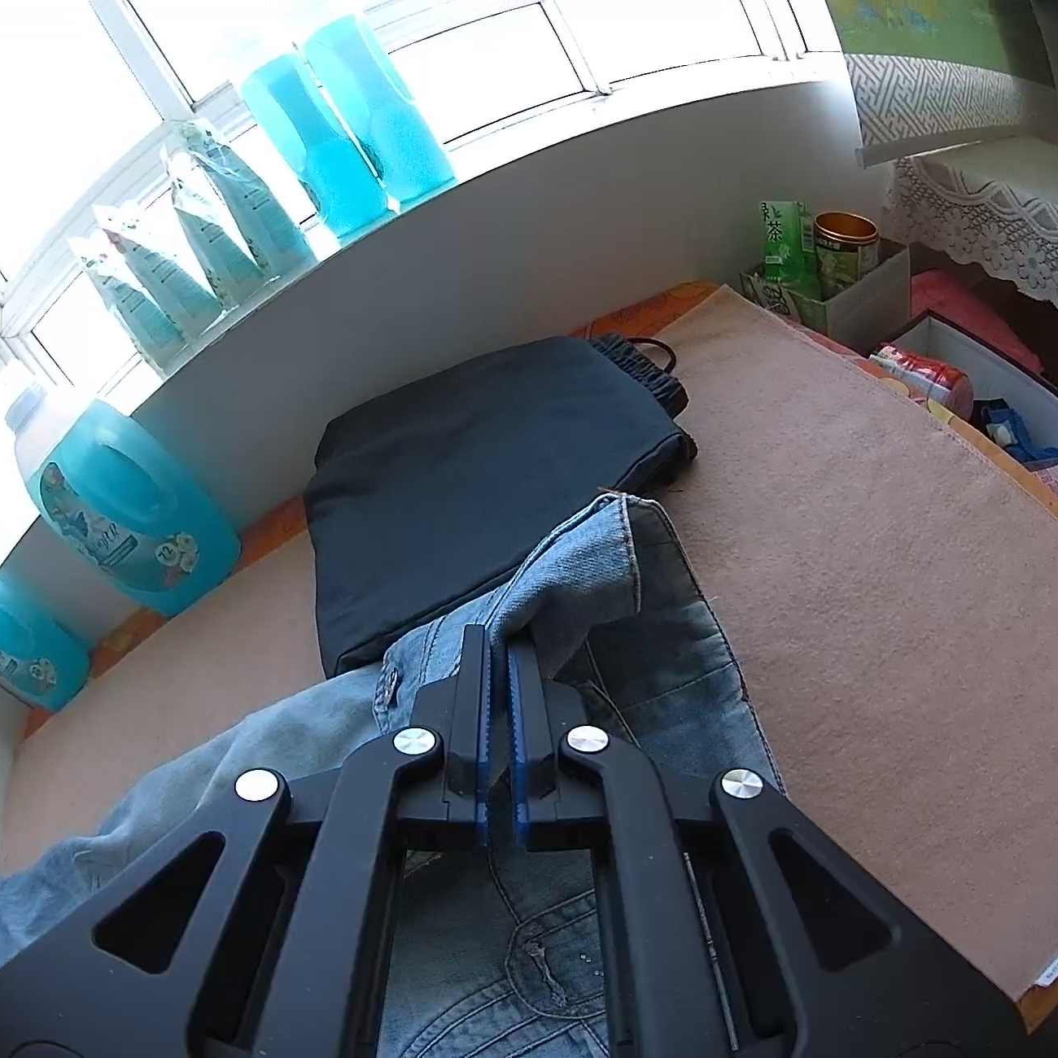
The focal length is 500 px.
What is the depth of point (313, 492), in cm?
37.3
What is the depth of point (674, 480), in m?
0.286
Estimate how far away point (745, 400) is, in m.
0.305
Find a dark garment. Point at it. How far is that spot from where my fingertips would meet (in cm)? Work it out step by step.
Where the fingertips would meet: at (491, 654), depth ≈ 12.9 cm
Dark garment: at (443, 479), depth ≈ 32.9 cm
Forward = object depth - fingertip depth = 32.9 - 12.9 = 20.0 cm
Right of the fingertips ≈ -3.0 cm
Down from the fingertips ≈ -6.0 cm
Total distance = sqrt(forward^2 + right^2 + down^2) = sqrt(20.0^2 + (-3.0)^2 + (-6.0)^2) = 21.1 cm
